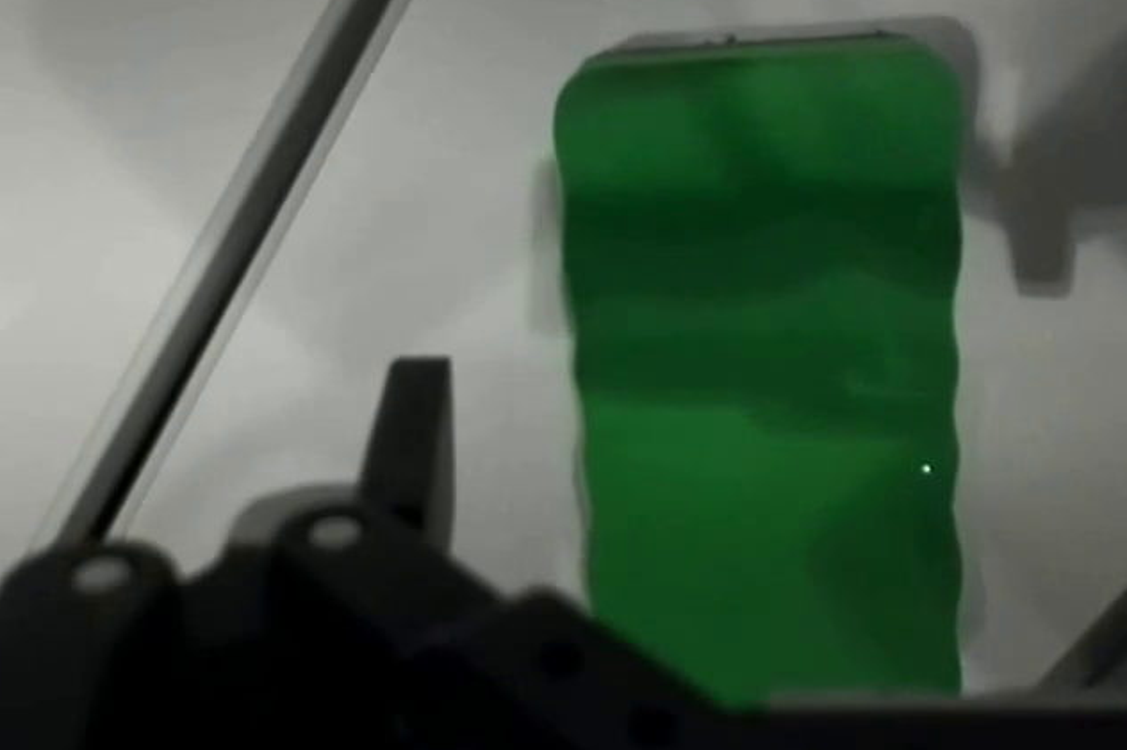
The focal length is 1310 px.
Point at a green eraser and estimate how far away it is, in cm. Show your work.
Position in the image: (767, 364)
Endpoints: (573, 368), (958, 361)
Size in pixels = sqrt((958 - 573)**2 + (368 - 361)**2) = 385 px
Physical size ~ 5.7 cm
Distance from the camera = focal length * physical size / size in pixels = 1310 * 5.7 / 385 = 19.4 cm
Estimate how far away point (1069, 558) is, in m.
0.212
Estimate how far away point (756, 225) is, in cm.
19.0
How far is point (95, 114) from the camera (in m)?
0.218
